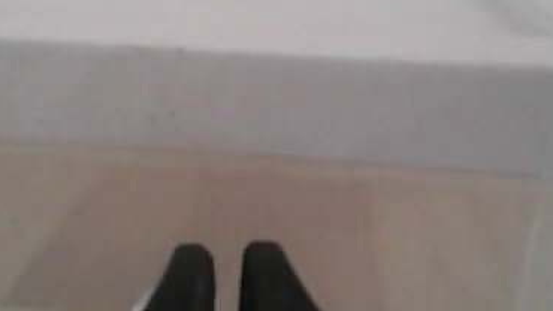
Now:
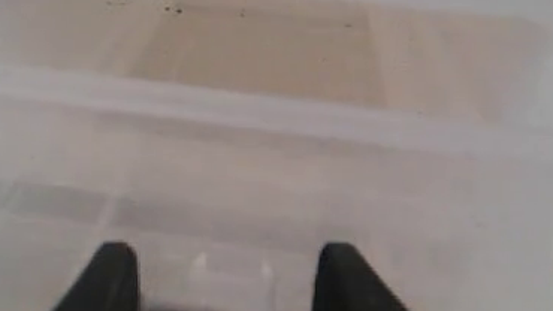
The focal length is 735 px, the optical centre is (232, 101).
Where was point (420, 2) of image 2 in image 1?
[374, 155]
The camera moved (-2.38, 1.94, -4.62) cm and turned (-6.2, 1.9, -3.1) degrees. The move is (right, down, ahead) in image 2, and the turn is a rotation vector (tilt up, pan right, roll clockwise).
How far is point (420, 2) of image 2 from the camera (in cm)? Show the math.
Same point in image 1: (374, 155)
Lens distortion: small
With the camera's turn undone = (374, 155) rotated by (6.2, -1.9, 3.1) degrees = (348, 82)
Shift in y = 82 − 2 = 80 px
Pixels from centre = 82 − 101 = -19 px
Depth = (focal length × move down − pixels from centre × move ahead) ÷ shift = (735 × 1.94 − (-19) × (-4.62)) ÷ 80 = (1425.9 − 87.78) ÷ 80 = 1338.12 ÷ 80 = 16.7 cm
